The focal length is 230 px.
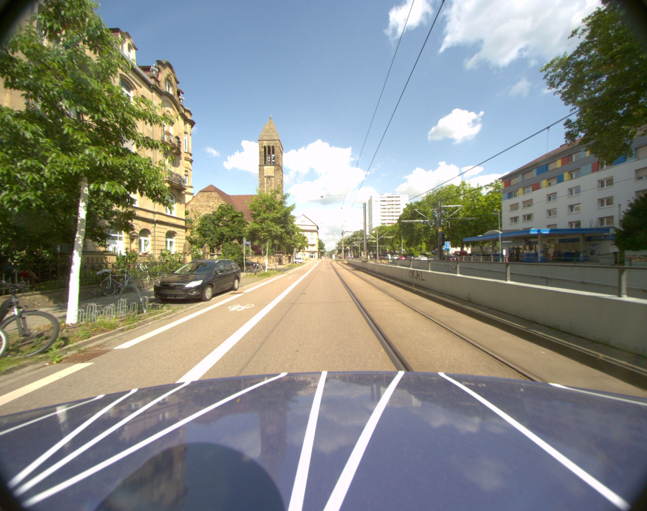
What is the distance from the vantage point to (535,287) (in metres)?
13.0

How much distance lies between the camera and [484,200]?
2308 inches

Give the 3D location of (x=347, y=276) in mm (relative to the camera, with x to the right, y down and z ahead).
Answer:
(1820, 1471, 18412)

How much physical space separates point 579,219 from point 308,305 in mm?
51074

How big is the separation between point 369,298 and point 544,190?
53.5m

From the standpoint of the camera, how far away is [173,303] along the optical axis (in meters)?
8.59

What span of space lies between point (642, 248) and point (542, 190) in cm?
3122

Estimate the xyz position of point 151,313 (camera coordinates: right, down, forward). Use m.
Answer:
(-5.31, 1.70, 6.96)

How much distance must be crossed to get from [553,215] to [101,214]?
59.6 meters

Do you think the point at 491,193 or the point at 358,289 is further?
the point at 491,193

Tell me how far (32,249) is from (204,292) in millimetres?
6622

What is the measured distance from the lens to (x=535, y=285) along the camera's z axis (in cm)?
1308

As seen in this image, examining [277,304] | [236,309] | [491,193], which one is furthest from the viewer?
[491,193]

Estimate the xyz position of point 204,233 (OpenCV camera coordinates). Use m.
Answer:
(-21.35, -4.39, 40.41)

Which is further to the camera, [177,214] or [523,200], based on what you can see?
[523,200]

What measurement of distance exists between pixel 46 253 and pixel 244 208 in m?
58.0

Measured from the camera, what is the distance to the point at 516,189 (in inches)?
1915

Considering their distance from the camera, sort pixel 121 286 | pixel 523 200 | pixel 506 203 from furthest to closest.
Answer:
1. pixel 506 203
2. pixel 523 200
3. pixel 121 286

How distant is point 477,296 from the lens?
20.0 ft

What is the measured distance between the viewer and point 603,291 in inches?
387

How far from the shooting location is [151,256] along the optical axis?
57.9ft

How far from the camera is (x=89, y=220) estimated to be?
7.64m
